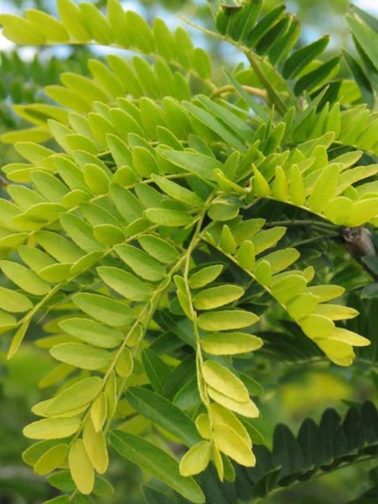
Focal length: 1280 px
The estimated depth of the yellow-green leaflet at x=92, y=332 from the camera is 19.4 in.
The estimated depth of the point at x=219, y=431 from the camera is 18.0 in.
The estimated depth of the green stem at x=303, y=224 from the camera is 21.9 in.
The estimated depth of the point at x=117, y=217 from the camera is 20.9 in.
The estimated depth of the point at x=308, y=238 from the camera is 22.5 in.
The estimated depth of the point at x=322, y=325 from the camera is 18.7 in.
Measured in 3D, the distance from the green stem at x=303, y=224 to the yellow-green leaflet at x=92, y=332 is 4.6 in.
